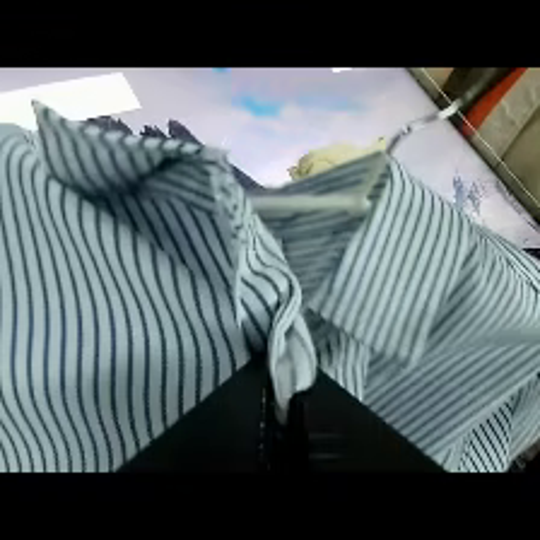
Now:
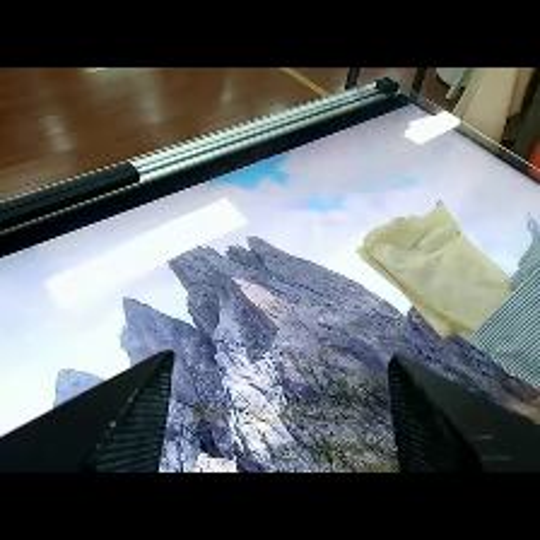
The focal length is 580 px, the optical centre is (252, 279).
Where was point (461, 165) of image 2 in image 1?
[402, 108]
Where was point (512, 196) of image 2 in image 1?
[443, 153]
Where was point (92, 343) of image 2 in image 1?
out of view
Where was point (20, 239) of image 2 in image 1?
out of view
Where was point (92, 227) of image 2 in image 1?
out of view
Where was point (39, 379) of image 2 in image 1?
out of view
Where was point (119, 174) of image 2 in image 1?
out of view
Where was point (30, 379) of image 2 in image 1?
out of view
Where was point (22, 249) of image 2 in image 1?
out of view
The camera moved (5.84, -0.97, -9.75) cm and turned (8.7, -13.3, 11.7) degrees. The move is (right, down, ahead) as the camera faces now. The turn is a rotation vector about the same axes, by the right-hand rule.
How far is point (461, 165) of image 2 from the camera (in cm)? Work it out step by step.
In image 1: (402, 108)
Lens distortion: small
With the camera's turn undone = (402, 108) rotated by (-8.7, 13.3, -11.7) degrees = (516, 148)
Disparity in x = 516 - 461 = 55 px
Pixels from centre = 516 - 252 = 264 px
Depth = (focal length · move right - pixels from centre · move ahead) / disparity = (580 · 5.84 - 264 · (-9.75)) / 55 = (3387.2 - (-2574)) / 55 = 5961.2 / 55 = 108.4 cm
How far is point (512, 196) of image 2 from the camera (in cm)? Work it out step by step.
In image 1: (443, 153)
Lens distortion: small
With the camera's turn undone = (443, 153) rotated by (-8.7, 13.3, -11.7) degrees = (575, 181)
Disparity in x = 575 - 512 = 63 px
Pixels from centre = 575 - 252 = 323 px
Depth = (focal length · move right - pixels from centre · move ahead) / disparity = (580 · 5.84 - 323 · (-9.75)) / 63 = (3387.2 - (-3149.25)) / 63 = 6536.45 / 63 = 103.8 cm
